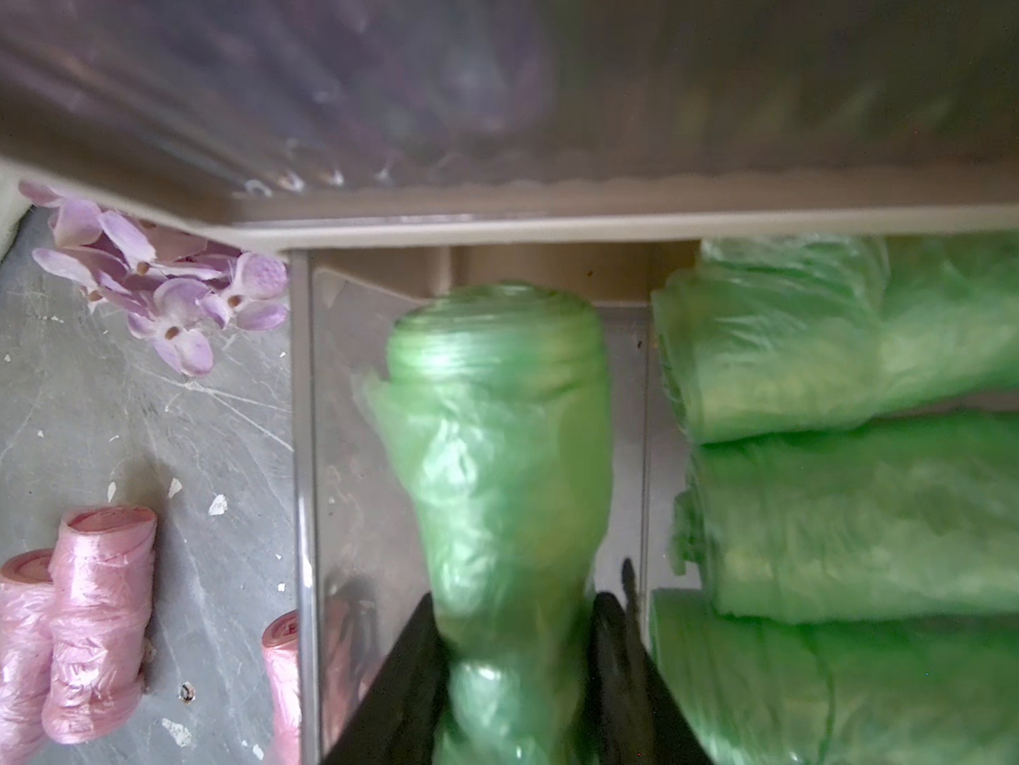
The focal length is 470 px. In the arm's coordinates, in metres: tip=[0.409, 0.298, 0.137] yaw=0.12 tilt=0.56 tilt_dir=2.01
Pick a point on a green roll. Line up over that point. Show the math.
Green roll: pixel (813, 333)
Spot straight below the gripper: (510, 618)
Error right in the picture ≈ 0.057 m
Error up in the picture ≈ 0.054 m
Picture right, in the arm's axes = (cos(yaw), sin(yaw)) = (cos(0.12), sin(0.12)) = (0.993, 0.120)
Picture up, in the arm's axes = (-sin(yaw), cos(yaw)) = (-0.120, 0.993)
Move = error right × picture right + error up × picture up = 0.057 × (0.993, 0.120) + 0.054 × (-0.120, 0.993) = (0.050, 0.060) m
New position = tip + move = (0.409, 0.298) + (0.050, 0.060) = (0.459, 0.358) m
Length of the move = √(0.050² + 0.060²) = 0.078 m
Already lined up (within 0.02 m)? 0.078 ≥ 0.02, so no
